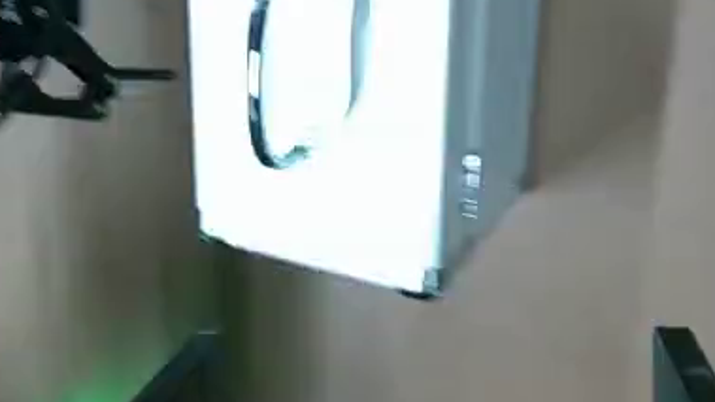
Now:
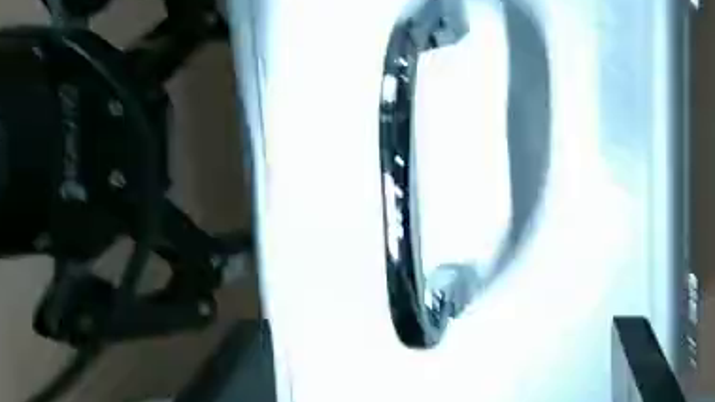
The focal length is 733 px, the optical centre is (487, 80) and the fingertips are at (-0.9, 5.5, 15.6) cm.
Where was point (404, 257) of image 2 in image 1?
[255, 108]
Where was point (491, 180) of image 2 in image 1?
[336, 74]
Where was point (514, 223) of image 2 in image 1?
[349, 104]
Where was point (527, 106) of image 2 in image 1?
[360, 29]
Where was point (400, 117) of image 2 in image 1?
[261, 21]
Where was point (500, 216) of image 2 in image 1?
[340, 98]
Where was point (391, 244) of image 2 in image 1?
[251, 99]
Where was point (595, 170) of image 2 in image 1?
[400, 77]
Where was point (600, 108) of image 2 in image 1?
[407, 38]
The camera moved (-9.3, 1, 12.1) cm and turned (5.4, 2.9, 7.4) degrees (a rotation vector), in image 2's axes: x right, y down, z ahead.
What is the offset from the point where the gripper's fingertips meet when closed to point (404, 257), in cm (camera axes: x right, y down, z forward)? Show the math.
In image 1: (255, 108)
Lens distortion: small
Without the rotation = (255, 108) rotated by (-5.4, -2.9, -7.4) degrees = (221, 212)
Shift in x = 221 − 404 = -183 px
Pixels from centre = 221 − 487 = -266 px
Depth = (focal length × move right − pixels from centre × move ahead) / shift = (733 × (-9.3) − (-266) × 12.1) / (-183) = (-6816.9 − (-3218.6)) / (-183) = -3598.3 / (-183) = 19.7 cm
Right of the camera = (x − centre x) × depth / focal length = (404 − 487) × 19.7 / 733 = -2.2 cm
Down from the camera = (y − centre y) × depth / focal length = (257 − 80) × 19.7 / 733 = 4.8 cm
From the fingertips = (right, down, depth) − fingertips = (-2.2, 4.8, 19.7) − (-0.9, 5.5, 15.6) = (-1.3, -0.7, 4.1) cm
Between the fingers? no
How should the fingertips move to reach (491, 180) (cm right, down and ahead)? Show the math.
In image 1: (336, 74)
Lens distortion: small
Without the rotation = (336, 74) rotated by (-5.4, -2.9, -7.4) degrees = (301, 166)
Shift in x = 301 − 491 = -190 px
Pixels from centre = 301 − 487 = -186 px
Depth = (focal length × move right − pixels from centre × move ahead) / shift = (733 × (-9.3) − (-186) × 12.1) / (-190) = (-6816.9 − (-2250.6)) / (-190) = -4566.3 / (-190) = 24.0 cm
Right of the camera = (x − centre x) × depth / focal length = (491 − 487) × 24.0 / 733 = 0.1 cm
Down from the camera = (y − centre y) × depth / focal length = (180 − 80) × 24.0 / 733 = 3.3 cm
From the fingertips = (right, down, depth) − fingertips = (0.1, 3.3, 24.0) − (-0.9, 5.5, 15.6) = (1.0, -2.2, 8.4) cm
Between the fingers? no
